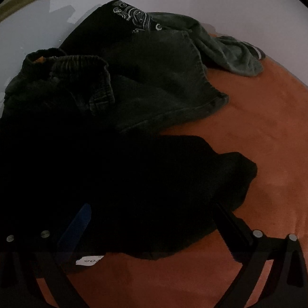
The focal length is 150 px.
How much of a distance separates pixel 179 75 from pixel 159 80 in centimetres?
5.0

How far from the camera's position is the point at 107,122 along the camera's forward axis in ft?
0.666

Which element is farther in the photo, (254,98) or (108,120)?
(254,98)

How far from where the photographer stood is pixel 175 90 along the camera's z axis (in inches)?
10.51

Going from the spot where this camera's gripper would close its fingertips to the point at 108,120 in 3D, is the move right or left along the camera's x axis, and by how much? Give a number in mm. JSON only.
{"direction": "left", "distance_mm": 66}

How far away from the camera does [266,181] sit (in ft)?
0.631

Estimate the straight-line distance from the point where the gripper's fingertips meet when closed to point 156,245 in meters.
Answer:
0.055

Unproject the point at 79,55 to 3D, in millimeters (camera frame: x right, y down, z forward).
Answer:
(-126, -170, 185)

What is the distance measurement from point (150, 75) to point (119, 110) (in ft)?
0.357

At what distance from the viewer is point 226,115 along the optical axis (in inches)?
10.37

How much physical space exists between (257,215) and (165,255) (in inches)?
5.87

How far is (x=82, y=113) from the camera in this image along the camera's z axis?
0.200 meters

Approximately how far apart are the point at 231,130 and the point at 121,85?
21.4cm

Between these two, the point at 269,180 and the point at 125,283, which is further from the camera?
the point at 269,180

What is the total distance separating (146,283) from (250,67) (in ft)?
2.009

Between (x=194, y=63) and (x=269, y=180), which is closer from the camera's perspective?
(x=269, y=180)

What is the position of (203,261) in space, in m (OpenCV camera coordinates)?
(0.066, 0.138, 0.143)

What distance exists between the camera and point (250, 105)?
0.281 meters

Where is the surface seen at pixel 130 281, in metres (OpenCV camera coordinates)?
(-0.029, 0.164, 0.133)

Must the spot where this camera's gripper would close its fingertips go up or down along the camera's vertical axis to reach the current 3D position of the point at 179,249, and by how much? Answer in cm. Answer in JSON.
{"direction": "down", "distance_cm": 6.9}

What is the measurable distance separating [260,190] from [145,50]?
331 mm

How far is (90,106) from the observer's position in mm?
203

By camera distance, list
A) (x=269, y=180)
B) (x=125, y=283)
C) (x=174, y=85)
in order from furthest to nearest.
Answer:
(x=174, y=85) → (x=269, y=180) → (x=125, y=283)

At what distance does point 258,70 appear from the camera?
1.185 feet

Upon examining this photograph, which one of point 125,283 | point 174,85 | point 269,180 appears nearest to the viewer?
point 125,283

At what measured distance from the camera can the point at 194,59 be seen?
0.272m

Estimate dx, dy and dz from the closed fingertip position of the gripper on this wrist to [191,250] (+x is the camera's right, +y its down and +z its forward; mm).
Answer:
(50, 81, 25)
